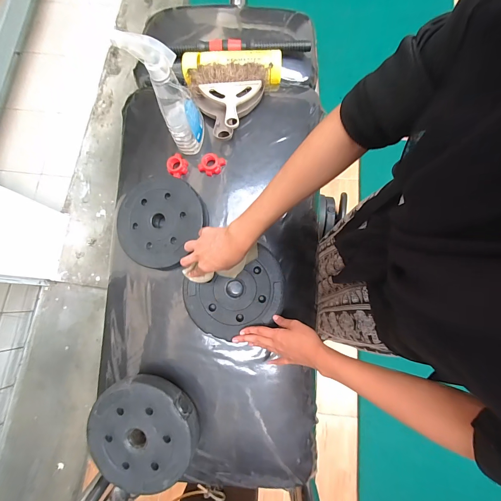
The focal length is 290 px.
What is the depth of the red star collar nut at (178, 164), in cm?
59.2
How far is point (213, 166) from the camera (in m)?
0.58
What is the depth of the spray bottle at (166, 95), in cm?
49.8
